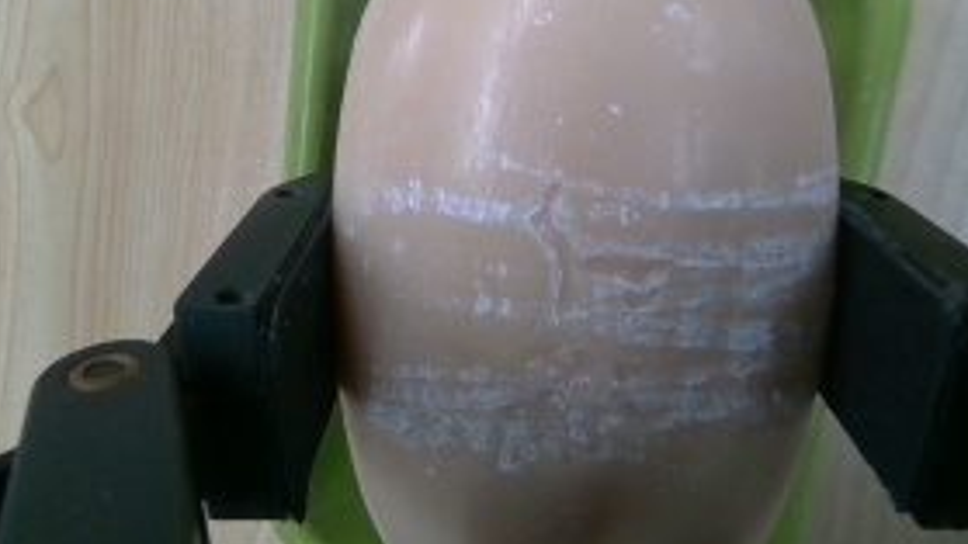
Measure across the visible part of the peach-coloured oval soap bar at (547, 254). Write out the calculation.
Real span ≈ 5.1 cm
Endpoints: (338, 254), (830, 254)
Span in pixels = 830 - 338 = 492 px
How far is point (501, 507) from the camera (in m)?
0.075
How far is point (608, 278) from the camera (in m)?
0.069
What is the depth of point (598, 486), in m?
0.074
